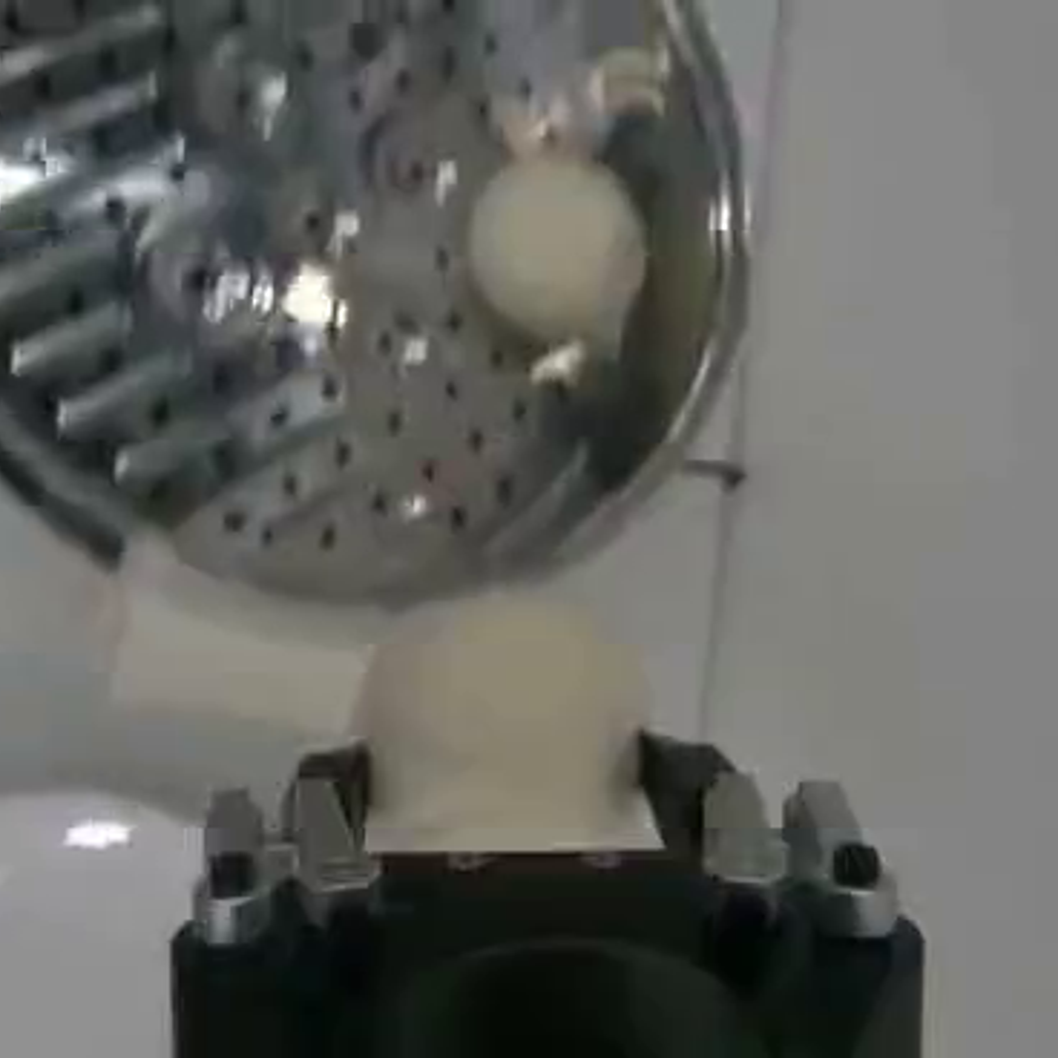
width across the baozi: 6.9 cm.
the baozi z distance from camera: 35.5 cm.
